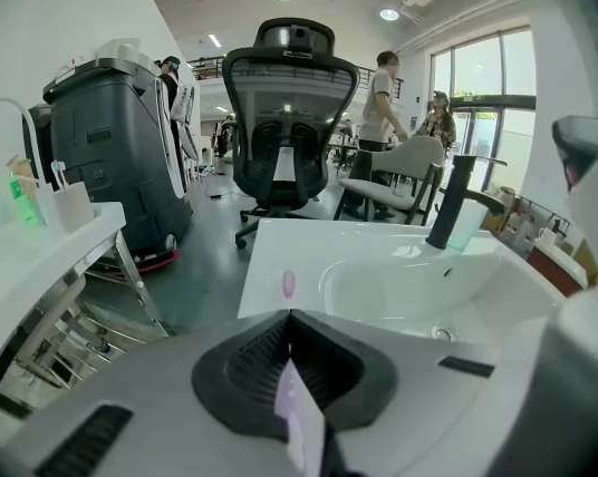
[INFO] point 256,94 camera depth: 0.49 meters.
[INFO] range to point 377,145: 1.24 meters.
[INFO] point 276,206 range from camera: 0.85 meters.
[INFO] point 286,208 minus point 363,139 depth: -0.41 meters.
